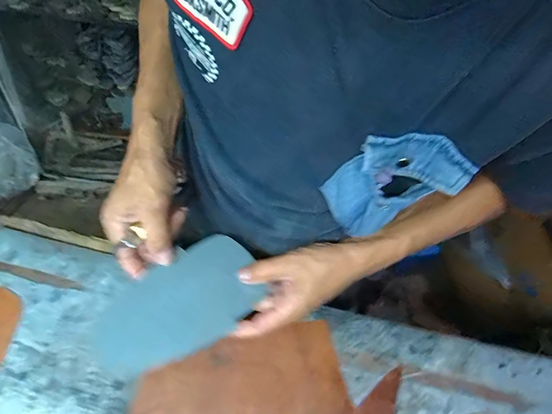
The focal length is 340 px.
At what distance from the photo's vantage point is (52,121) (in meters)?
1.58

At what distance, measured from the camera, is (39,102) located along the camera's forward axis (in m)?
1.53

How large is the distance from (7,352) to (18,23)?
4.678 feet

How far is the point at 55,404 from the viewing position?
342mm

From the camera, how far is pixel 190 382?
0.36m

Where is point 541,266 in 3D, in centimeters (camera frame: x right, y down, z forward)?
(78.6, 17.6, 100.4)

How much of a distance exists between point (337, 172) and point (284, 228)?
111 mm

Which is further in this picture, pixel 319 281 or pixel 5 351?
pixel 5 351

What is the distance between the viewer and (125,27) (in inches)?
52.58

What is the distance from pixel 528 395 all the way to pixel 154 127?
0.49m

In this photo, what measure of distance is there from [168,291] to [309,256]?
0.496 ft

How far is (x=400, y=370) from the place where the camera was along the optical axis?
37.9cm

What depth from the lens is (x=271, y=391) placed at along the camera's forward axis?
0.36m

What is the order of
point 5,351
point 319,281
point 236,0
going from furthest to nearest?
point 5,351 → point 319,281 → point 236,0

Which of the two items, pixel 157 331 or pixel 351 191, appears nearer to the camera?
pixel 351 191

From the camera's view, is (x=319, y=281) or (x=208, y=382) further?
(x=208, y=382)

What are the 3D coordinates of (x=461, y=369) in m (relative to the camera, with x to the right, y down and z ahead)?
(0.209, 0.182, 0.381)

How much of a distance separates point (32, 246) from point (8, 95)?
1420mm

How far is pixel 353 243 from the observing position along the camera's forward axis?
344mm

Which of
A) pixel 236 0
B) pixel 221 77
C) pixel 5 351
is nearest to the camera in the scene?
pixel 236 0

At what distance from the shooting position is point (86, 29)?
1301mm

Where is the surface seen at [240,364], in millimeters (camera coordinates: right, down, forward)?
(-39, 174, 377)

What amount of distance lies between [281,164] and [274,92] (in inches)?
3.00
